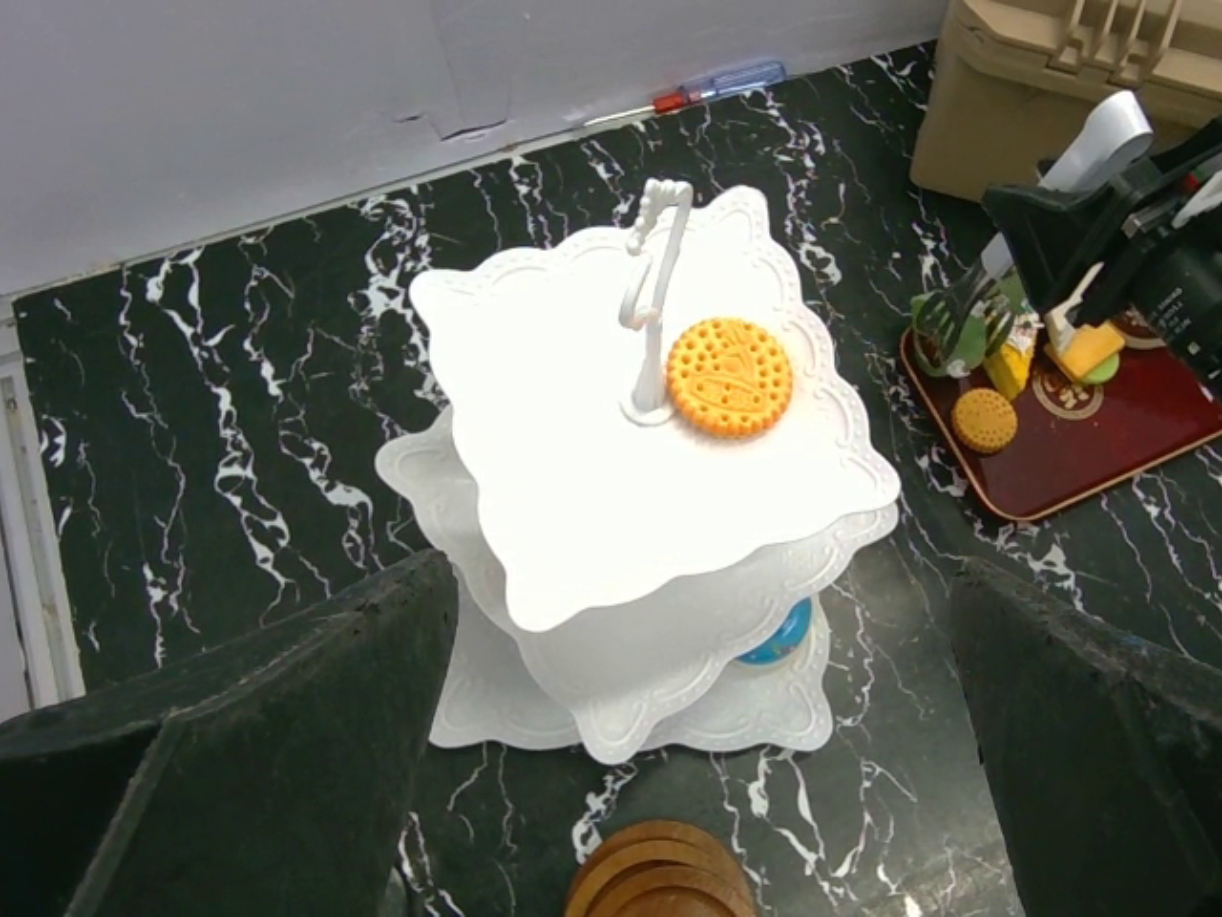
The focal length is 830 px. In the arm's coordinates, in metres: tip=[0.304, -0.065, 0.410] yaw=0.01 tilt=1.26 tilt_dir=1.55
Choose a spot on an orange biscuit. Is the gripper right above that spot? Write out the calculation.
Orange biscuit: pixel (730, 381)
Spot straight below the gripper: (652, 706)
Offset right in the image ≈ 0.022 m
Offset up in the image ≈ 0.106 m
Image right, in the arm's axes = (cos(yaw), sin(yaw)) = (cos(0.01), sin(0.01)) = (1.000, 0.010)
Image up, in the arm's axes = (-sin(yaw), cos(yaw)) = (-0.010, 1.000)
Move = offset right · image right + offset up · image up = 0.022 · (1.000, 0.010) + 0.106 · (-0.010, 1.000) = (0.021, 0.106) m
Target = tip + move = (0.304, -0.065) + (0.021, 0.106) = (0.325, 0.041) m
Length of the move = √(0.021² + 0.106²) = 0.108 m
Lined up (within 0.02 m)? 0.108 ≥ 0.02, so no
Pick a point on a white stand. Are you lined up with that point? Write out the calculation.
White stand: pixel (640, 539)
Spot straight below the gripper: (652, 706)
Offset right in the image ≈ -0.009 m
Offset up in the image ≈ 0.045 m
Image right, in the arm's axes = (cos(yaw), sin(yaw)) = (cos(0.01), sin(0.01)) = (1.000, 0.010)
Image up, in the arm's axes = (-sin(yaw), cos(yaw)) = (-0.010, 1.000)
Move = offset right · image right + offset up · image up = -0.009 · (1.000, 0.010) + 0.045 · (-0.010, 1.000) = (-0.009, 0.045) m
Target = tip + move = (0.304, -0.065) + (-0.009, 0.045) = (0.295, -0.020) m
Length of the move = √((-0.009)² + 0.045²) = 0.046 m
Lined up (within 0.02 m)? 0.046 ≥ 0.02, so no
